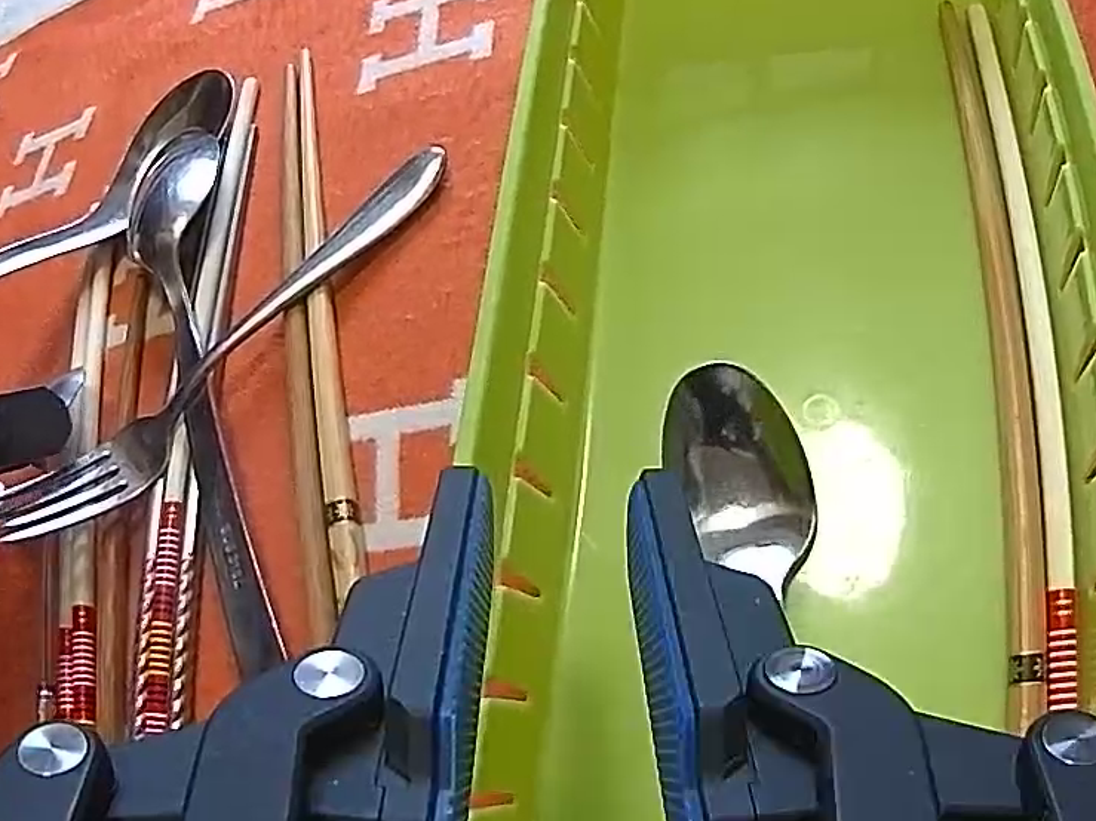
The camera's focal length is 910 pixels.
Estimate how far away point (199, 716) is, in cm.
19.1
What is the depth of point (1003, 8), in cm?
20.1
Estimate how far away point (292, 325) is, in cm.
23.7
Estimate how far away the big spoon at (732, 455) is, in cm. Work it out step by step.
Real span ≈ 4.6 cm
Opposite edges: (694, 371), (790, 581)
Span in pixels = sqrt((790 - 694)^2 + (581 - 371)^2) = 231 px
Distance from the camera = focal length * real span / span in pixels = 910 * 4.6 / 231 = 18.1 cm
